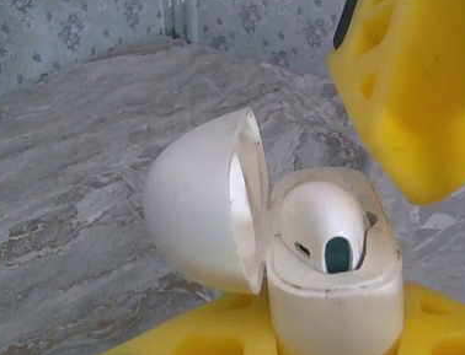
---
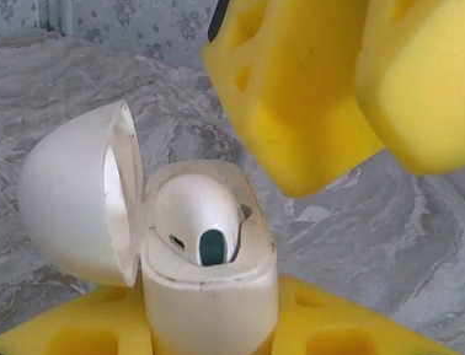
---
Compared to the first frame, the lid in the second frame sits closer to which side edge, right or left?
left
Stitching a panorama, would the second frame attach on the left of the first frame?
no
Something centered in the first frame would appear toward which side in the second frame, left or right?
left
